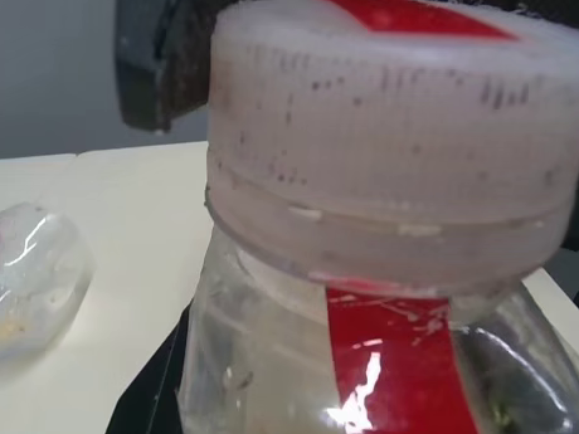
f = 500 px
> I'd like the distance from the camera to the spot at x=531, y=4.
From the viewpoint of this photo, the spot at x=531, y=4 is 3.1in away.
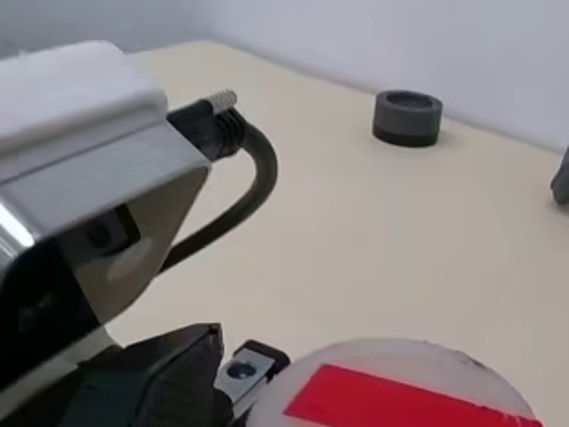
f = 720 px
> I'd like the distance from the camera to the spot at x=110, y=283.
From the viewpoint of this photo, the spot at x=110, y=283 is 5.1in away.
